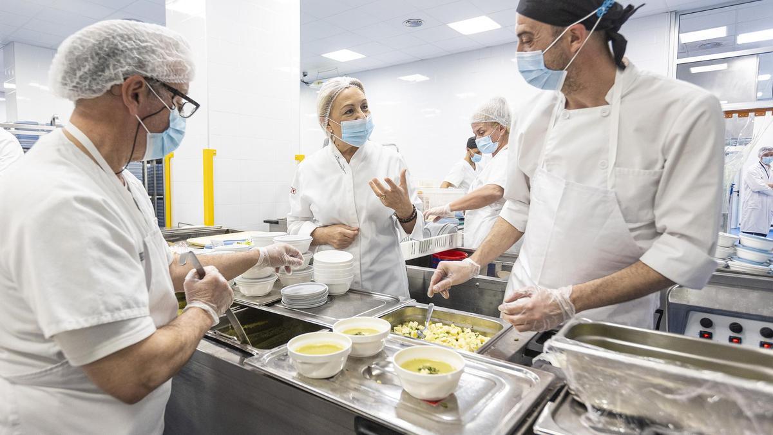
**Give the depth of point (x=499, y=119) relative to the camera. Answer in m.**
Approximately 2.89 metres.

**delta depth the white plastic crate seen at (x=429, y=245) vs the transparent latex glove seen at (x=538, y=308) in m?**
Approximately 1.17 metres.

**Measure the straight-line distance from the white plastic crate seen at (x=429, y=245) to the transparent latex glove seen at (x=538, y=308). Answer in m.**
Approximately 1.18 metres.

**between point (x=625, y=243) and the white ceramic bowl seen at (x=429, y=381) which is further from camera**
Point (x=625, y=243).

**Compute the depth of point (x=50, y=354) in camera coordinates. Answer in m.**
Approximately 0.96 metres.

